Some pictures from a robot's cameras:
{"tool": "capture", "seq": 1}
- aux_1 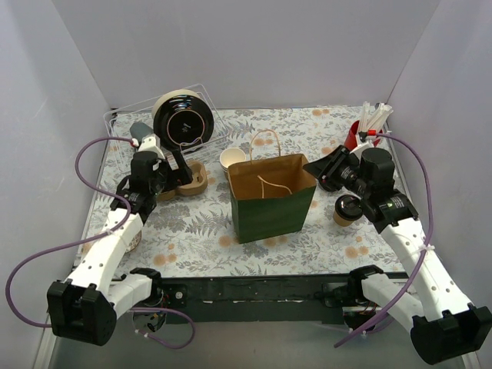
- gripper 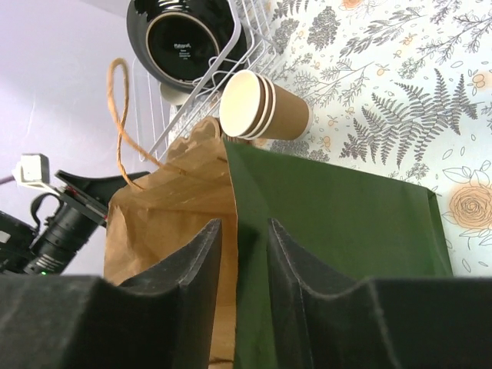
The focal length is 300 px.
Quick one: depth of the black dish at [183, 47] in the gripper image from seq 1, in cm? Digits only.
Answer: 53.5
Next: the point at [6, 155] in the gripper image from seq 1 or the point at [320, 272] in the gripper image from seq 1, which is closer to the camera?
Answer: point at [320, 272] in the gripper image from seq 1
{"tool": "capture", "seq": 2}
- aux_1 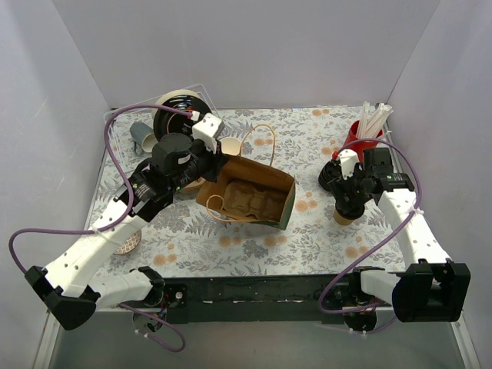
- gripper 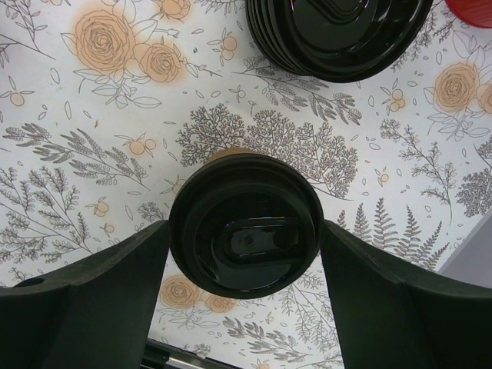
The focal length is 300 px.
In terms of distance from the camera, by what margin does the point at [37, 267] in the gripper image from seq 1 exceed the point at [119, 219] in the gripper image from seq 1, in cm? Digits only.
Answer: 14.0
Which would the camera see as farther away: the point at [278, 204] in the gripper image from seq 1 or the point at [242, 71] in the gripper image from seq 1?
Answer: point at [242, 71] in the gripper image from seq 1
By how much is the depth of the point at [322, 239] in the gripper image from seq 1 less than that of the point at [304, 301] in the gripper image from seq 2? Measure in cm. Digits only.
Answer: 11.9
